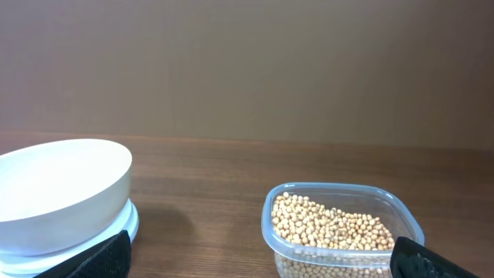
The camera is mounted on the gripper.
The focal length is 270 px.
- In a left-right mirrored copy of this photo, which side shows the white bowl at pixel (63, 178), left or right?
- Right
- Would tapping the white scale at pixel (18, 267) from the left move it closer to the middle of the image?
- Yes
